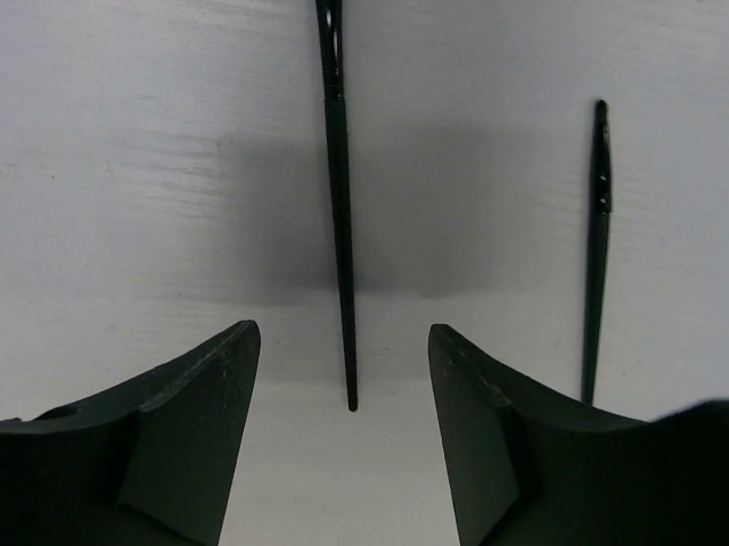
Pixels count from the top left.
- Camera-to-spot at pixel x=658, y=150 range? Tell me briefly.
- Depth: 0.140 m.
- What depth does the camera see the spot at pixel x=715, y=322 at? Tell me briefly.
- Its depth is about 0.182 m.
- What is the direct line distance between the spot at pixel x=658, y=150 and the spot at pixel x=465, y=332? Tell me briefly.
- The distance is about 0.089 m.
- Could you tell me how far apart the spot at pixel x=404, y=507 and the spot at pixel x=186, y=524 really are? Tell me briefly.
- About 0.178 m apart.
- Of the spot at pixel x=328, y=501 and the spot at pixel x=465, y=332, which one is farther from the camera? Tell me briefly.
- The spot at pixel x=328, y=501 is the farther one.
